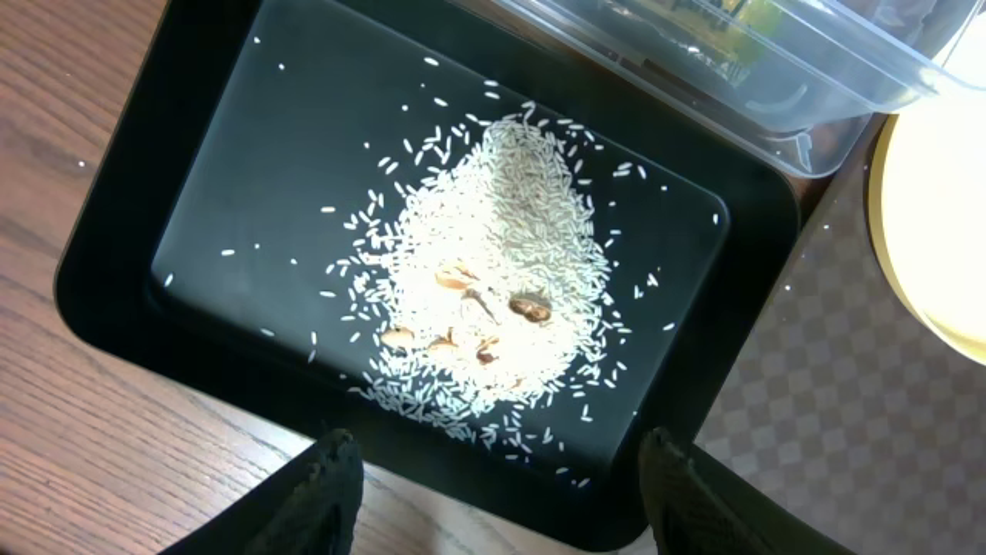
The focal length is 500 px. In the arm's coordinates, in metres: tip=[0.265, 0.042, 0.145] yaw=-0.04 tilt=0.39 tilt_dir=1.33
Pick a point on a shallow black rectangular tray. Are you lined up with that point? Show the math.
Shallow black rectangular tray: pixel (165, 336)
Going straight down, the gripper lands at: (469, 324)
Gap right in the picture ≈ -0.140 m
Gap up in the picture ≈ -0.005 m
Picture right, in the arm's axes = (cos(yaw), sin(yaw)) = (cos(-0.04), sin(-0.04)) = (0.999, -0.040)
Picture up, in the arm's axes = (-sin(yaw), cos(yaw)) = (0.040, 0.999)
Move = gap right * picture right + gap up * picture up = -0.140 * (0.999, -0.040) + (-0.005) * (0.040, 0.999) = (-0.140, 0.001) m
Target = tip + move = (0.265, 0.042) + (-0.140, 0.001) = (0.125, 0.043) m
Distance to move = sqrt((-0.140)^2 + 0.001^2) = 0.140 m
Lined up (within 0.02 m)? 0.140 >= 0.02, so no
